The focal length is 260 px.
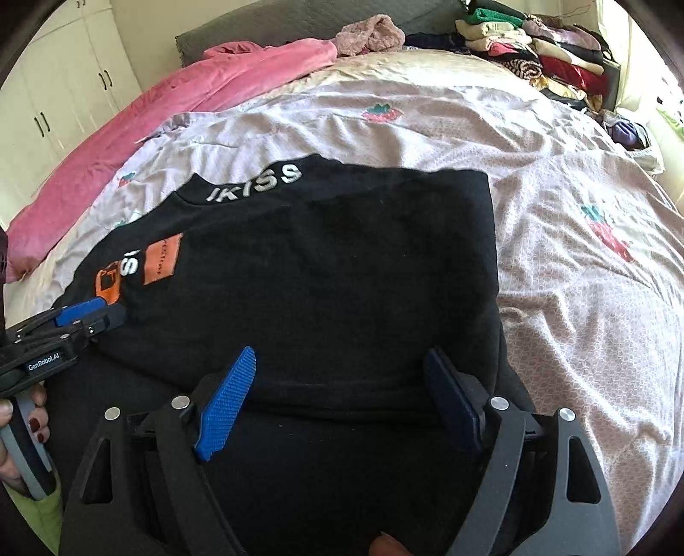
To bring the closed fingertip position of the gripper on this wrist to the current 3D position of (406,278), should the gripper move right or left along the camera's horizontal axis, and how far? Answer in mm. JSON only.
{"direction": "right", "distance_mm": 34}

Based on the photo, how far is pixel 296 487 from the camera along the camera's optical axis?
0.277 feet

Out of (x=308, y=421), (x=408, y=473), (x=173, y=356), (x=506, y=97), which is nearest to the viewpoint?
(x=408, y=473)

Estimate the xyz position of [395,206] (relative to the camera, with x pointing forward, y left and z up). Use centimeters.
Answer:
(16.0, -3.5, 4.8)

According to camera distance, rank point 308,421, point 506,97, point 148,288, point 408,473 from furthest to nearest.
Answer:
point 506,97, point 148,288, point 308,421, point 408,473

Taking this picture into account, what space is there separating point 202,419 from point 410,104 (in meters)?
0.386

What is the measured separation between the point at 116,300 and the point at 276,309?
166mm

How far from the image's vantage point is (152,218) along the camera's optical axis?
22.1cm

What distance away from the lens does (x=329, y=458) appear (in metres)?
0.091

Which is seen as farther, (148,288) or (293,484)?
(148,288)

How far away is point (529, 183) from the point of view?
174 millimetres

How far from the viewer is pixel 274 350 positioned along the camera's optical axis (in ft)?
0.419

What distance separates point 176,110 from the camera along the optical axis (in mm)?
537

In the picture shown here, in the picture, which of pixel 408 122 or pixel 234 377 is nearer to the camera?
pixel 234 377

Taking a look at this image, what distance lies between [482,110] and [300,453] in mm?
376

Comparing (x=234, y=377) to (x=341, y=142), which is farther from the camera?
(x=341, y=142)

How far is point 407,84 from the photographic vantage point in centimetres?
34.9

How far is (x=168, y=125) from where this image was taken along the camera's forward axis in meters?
0.511

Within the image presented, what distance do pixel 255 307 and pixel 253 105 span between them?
509mm

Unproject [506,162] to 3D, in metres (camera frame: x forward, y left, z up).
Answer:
(0.197, -0.161, 0.114)

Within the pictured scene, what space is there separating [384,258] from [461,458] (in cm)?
10.9

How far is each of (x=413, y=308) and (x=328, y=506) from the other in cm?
10.1

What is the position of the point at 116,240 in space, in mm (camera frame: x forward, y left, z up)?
(214, 254, 46)

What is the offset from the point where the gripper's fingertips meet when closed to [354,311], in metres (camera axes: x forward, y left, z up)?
(0.004, -0.006, 0.021)

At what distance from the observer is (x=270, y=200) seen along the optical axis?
0.646ft

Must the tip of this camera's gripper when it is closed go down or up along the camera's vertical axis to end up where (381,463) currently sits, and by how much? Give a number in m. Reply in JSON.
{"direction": "down", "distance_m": 0.038}

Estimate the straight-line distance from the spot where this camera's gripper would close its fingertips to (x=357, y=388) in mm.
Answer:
23
